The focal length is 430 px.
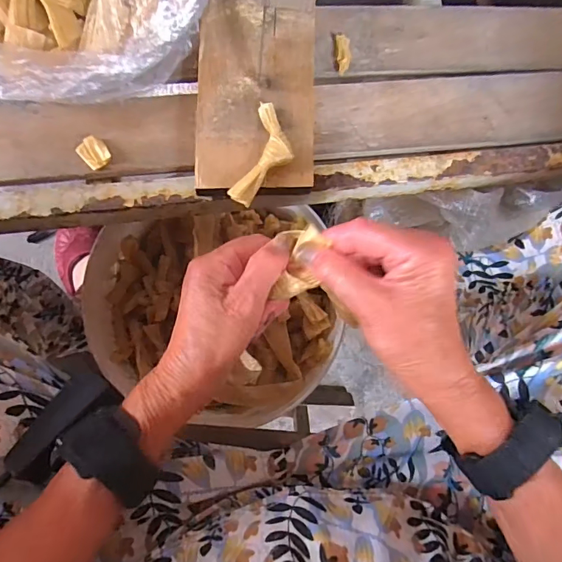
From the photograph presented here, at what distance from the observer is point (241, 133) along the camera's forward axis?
312 millimetres

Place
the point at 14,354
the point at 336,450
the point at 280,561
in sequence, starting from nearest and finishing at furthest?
the point at 280,561 → the point at 14,354 → the point at 336,450

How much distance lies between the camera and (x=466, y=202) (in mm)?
376

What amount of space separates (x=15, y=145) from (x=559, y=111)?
0.436 metres

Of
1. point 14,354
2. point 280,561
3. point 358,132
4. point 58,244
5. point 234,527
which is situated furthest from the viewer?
point 58,244

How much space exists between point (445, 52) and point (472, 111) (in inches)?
2.15

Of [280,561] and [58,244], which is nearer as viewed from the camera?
[280,561]

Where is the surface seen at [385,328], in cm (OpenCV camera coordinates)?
(5.7, 2.6, 23.5)

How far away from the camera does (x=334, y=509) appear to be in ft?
0.849

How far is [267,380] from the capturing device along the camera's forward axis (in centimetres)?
45.6

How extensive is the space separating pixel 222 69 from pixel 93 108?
103 millimetres

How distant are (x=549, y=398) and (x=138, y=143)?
0.350 m

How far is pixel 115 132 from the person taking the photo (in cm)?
32.5

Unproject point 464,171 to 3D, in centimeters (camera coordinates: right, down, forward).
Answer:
(14.8, -8.8, 34.6)

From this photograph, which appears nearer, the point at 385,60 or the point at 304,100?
the point at 304,100

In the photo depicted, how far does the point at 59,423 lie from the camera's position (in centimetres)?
25.9

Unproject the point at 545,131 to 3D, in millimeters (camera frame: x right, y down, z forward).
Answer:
(222, -125, 361)

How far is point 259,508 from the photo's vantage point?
0.265 m

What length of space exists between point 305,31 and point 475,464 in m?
0.316

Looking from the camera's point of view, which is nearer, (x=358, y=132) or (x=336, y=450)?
(x=336, y=450)

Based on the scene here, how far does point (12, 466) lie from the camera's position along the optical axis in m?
0.247

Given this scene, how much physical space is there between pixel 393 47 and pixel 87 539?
15.74 inches

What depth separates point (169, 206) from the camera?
324 mm
